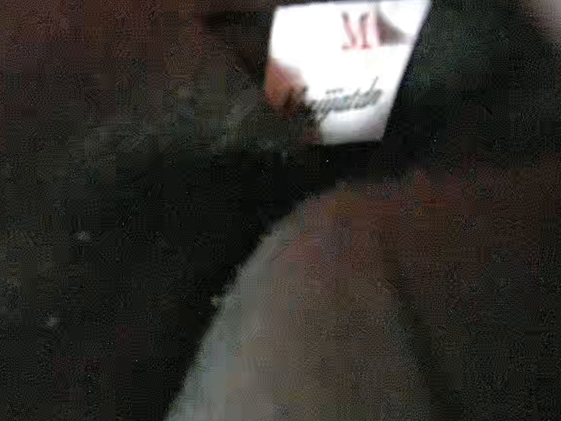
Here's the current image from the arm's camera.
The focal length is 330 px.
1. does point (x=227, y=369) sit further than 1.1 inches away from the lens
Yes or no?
yes
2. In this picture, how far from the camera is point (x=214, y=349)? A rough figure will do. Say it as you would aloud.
three inches
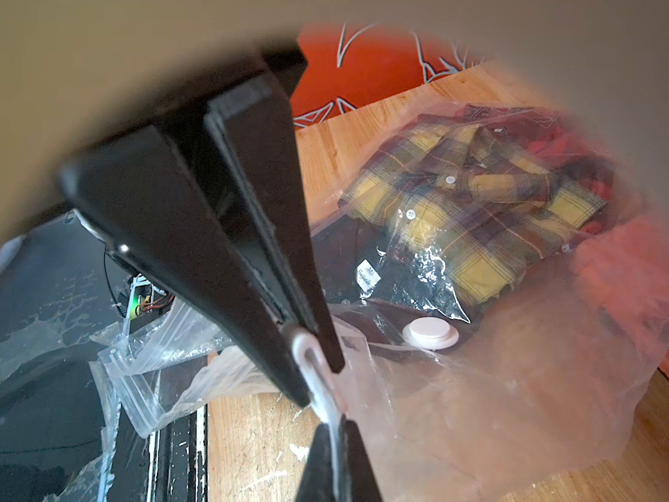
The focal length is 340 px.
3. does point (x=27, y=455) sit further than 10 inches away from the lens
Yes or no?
yes
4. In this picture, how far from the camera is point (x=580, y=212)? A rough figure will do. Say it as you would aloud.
sixteen inches
